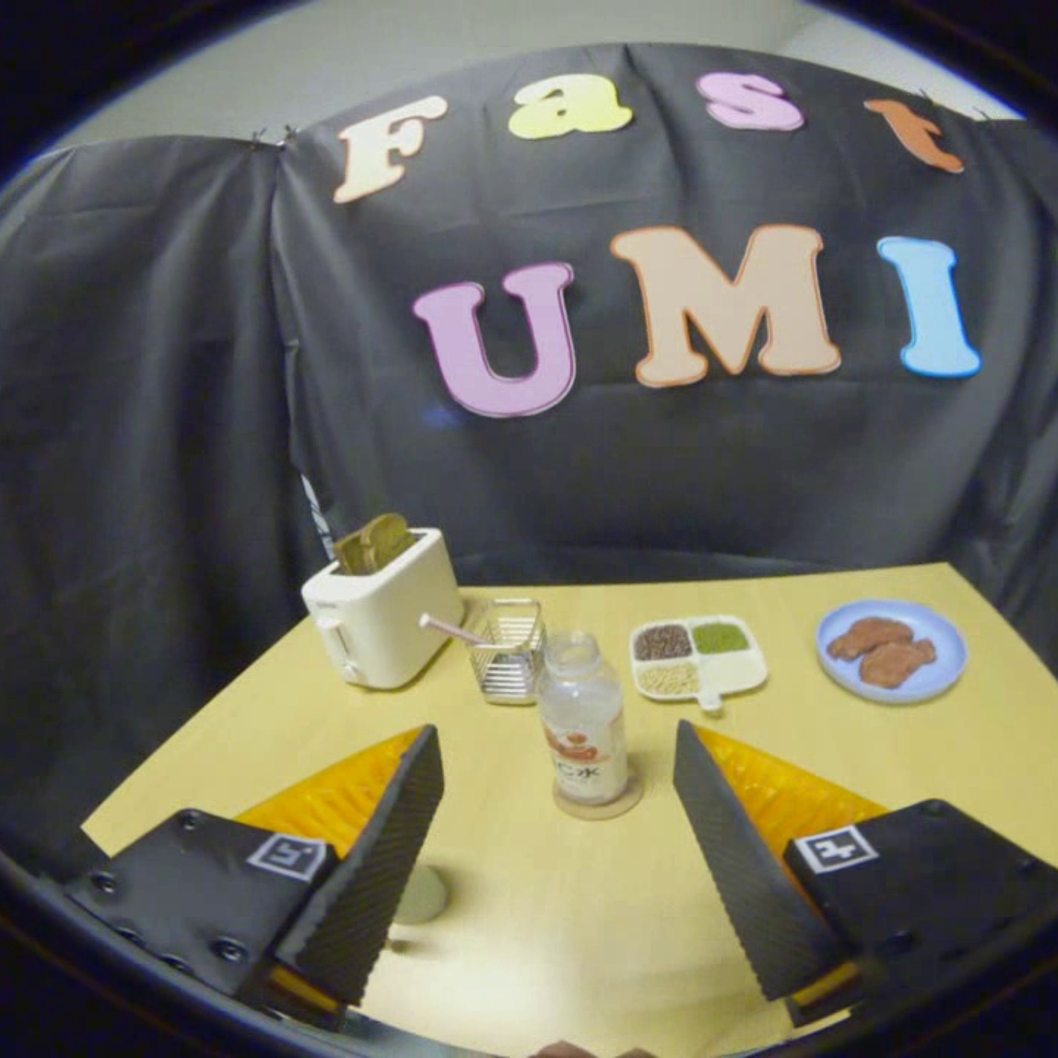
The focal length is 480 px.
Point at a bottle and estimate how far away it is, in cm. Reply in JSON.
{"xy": [584, 719], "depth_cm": 31.0}
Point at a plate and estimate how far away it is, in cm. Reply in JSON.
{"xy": [891, 650], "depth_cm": 46.3}
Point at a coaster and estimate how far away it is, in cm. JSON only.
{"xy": [598, 803], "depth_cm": 35.6}
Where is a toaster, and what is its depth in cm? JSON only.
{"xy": [382, 607], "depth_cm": 55.0}
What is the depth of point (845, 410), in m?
0.66
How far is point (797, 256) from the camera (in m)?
0.56
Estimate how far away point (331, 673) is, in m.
0.61
